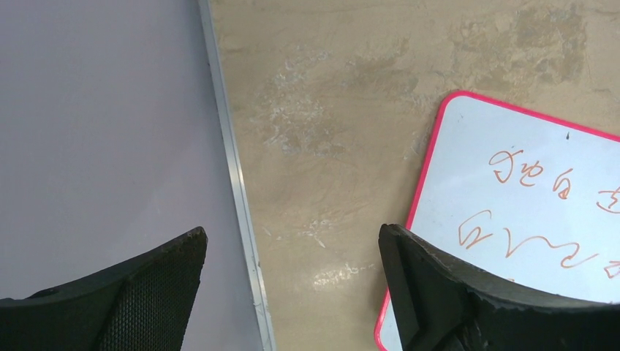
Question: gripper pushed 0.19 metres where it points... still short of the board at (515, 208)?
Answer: nope

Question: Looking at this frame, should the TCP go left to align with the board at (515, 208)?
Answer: nope

